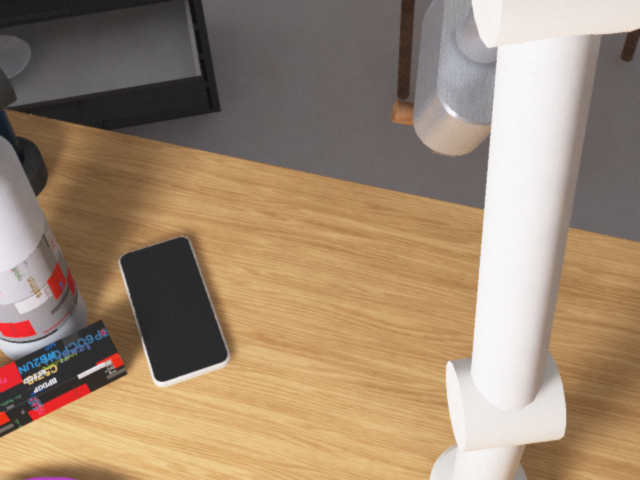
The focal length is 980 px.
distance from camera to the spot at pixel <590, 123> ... 2186 mm
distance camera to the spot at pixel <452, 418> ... 681 mm
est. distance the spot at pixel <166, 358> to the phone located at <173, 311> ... 50 mm
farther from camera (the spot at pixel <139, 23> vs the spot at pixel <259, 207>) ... the spot at pixel <139, 23>
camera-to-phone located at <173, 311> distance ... 929 mm
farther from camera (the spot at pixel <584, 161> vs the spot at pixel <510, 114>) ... the spot at pixel <584, 161>
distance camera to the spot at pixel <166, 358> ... 902 mm
